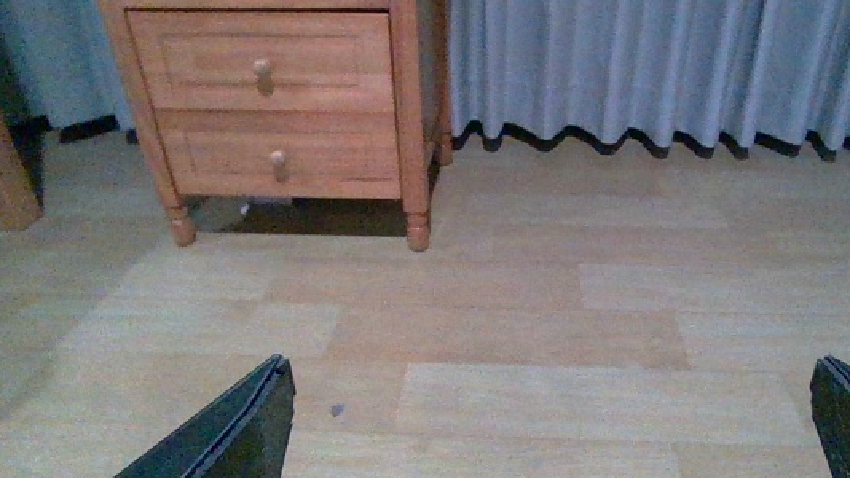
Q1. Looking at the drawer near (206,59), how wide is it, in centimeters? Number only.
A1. 13.7

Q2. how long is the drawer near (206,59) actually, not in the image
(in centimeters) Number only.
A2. 36.6

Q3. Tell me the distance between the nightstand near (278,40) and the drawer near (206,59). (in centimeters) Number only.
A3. 11.3

